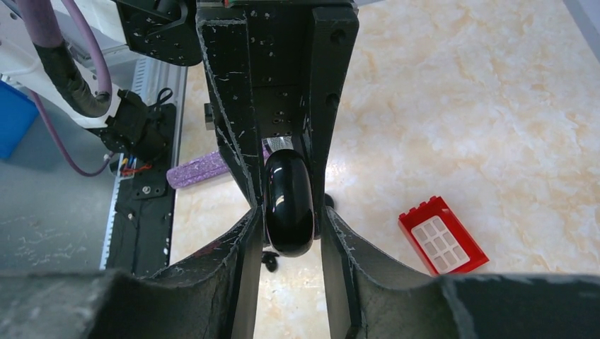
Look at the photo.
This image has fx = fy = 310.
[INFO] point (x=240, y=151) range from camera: 6 inches.
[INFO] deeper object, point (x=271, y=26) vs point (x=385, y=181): Point (x=385, y=181).
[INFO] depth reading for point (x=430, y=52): 21 inches.
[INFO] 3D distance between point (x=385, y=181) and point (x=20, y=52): 19 inches.
